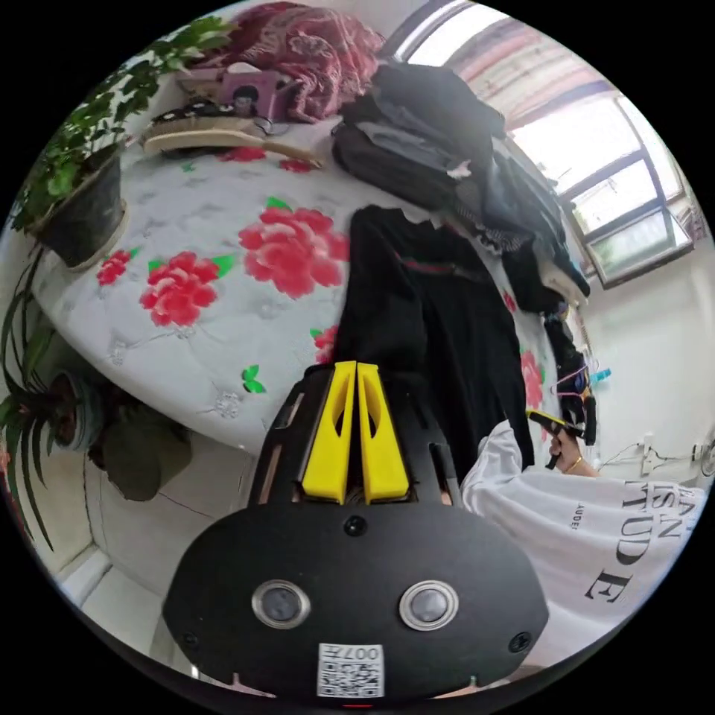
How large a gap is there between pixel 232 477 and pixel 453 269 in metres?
1.30

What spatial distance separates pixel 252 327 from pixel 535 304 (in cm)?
98.4

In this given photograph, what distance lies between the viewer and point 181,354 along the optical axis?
228 mm

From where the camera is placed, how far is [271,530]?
0.140ft

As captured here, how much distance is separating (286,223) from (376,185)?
0.34 metres

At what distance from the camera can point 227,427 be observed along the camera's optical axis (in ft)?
0.80

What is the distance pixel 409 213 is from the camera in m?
0.51

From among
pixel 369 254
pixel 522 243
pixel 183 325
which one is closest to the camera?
pixel 183 325

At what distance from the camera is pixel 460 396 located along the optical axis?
1.290 feet

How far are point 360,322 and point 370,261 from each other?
0.13 m

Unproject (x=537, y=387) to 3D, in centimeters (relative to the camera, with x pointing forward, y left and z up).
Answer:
(61.1, -66.3, -9.1)

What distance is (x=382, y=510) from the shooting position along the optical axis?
4.9 cm

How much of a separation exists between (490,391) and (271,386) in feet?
1.55

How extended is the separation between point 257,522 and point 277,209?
47.6cm

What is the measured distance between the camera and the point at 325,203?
0.38 meters

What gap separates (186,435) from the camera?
2.723ft

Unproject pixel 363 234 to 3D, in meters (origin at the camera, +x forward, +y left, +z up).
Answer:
(0.365, -0.008, 0.252)

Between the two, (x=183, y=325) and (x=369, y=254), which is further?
(x=369, y=254)

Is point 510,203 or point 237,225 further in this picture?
point 510,203

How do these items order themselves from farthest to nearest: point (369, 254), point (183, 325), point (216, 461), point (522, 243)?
point (216, 461), point (522, 243), point (369, 254), point (183, 325)

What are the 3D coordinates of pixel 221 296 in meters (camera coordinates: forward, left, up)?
(0.270, 0.212, 0.103)

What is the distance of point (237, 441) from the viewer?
253 millimetres

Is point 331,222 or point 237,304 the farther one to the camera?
point 331,222
